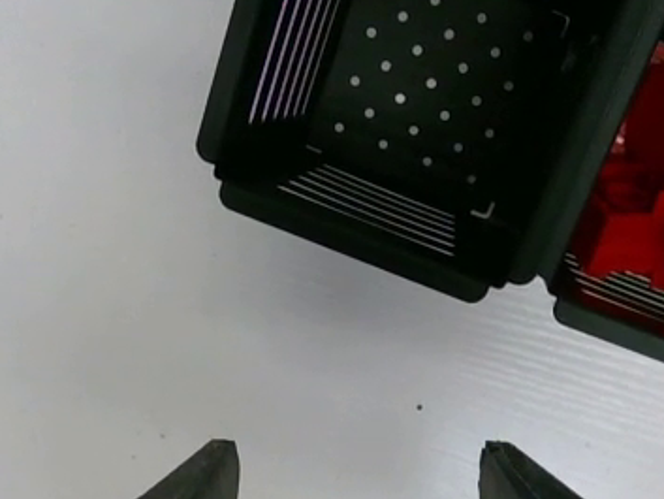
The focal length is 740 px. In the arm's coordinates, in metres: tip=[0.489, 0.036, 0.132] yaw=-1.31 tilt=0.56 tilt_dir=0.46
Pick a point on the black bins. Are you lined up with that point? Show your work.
Black bins: at (582, 149)
Where the gripper would land: (406, 286)
Offset right in the image: about 0.045 m
Offset up in the image: about 0.057 m
Image right, in the arm's axes = (cos(yaw), sin(yaw)) = (cos(-1.31), sin(-1.31)) = (0.258, -0.966)
Image up, in the arm's axes = (-sin(yaw), cos(yaw)) = (0.966, 0.258)
Move = offset right * image right + offset up * image up = 0.045 * (0.258, -0.966) + 0.057 * (0.966, 0.258) = (0.067, -0.029) m
Goal = tip + move = (0.489, 0.036) + (0.067, -0.029) = (0.556, 0.007) m
Distance to move = sqrt(0.067^2 + (-0.029)^2) = 0.073 m
Lined up (within 0.02 m)? 0.073 >= 0.02, so no
